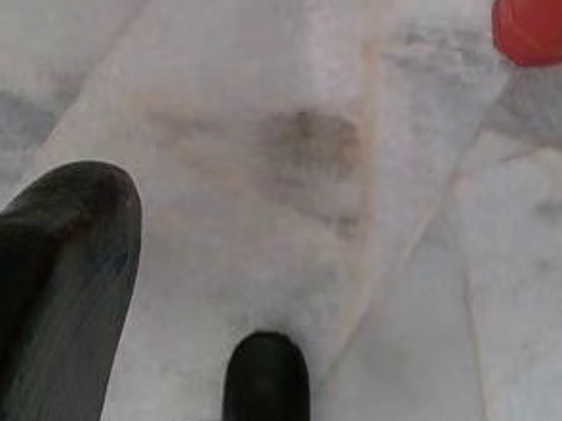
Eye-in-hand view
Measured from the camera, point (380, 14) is 68.4 cm away.
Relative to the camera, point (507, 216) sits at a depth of 66.4 cm.
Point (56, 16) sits 70.0 cm from the camera.
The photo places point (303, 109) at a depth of 68.0 cm.
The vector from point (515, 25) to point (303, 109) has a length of 19.2 cm.
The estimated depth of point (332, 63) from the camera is 68.2 cm.
